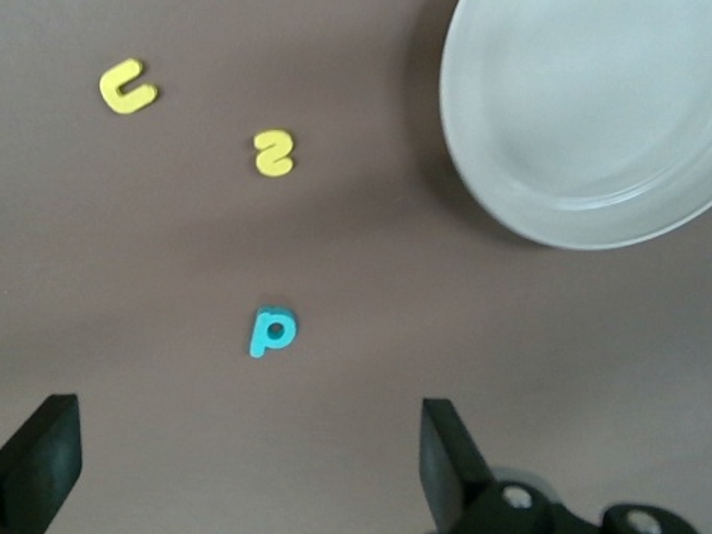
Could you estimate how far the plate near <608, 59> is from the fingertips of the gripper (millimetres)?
Approx. 272 millimetres.

